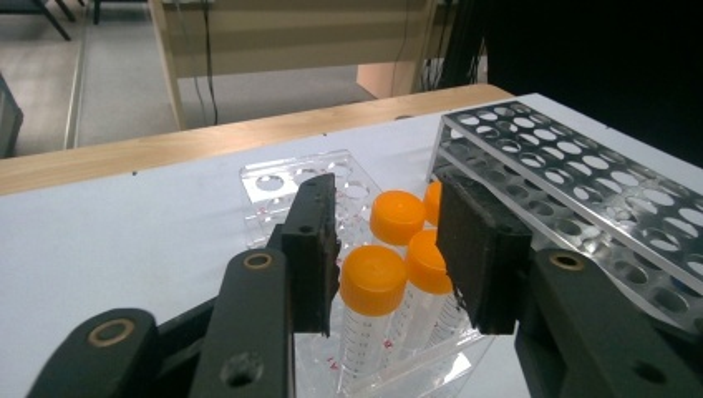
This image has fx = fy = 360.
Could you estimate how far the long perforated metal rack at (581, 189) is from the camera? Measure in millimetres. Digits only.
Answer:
245
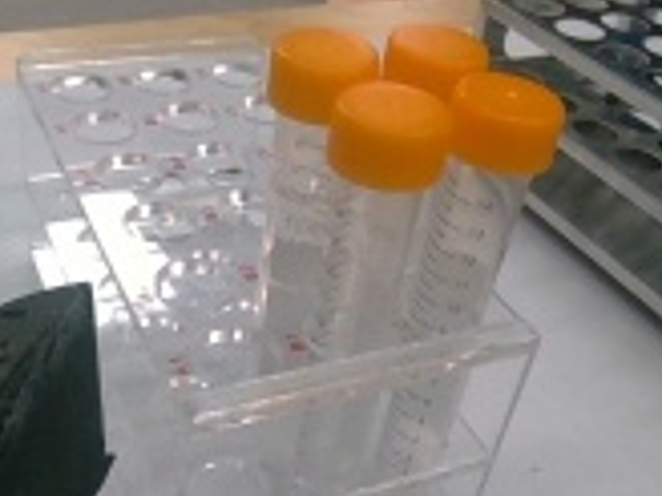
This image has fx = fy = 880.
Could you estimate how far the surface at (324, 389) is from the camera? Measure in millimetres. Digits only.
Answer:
164
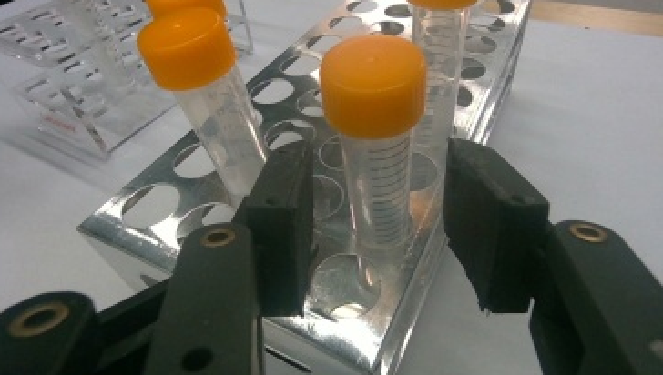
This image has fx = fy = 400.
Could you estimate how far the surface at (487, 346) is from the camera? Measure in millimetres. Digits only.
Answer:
162
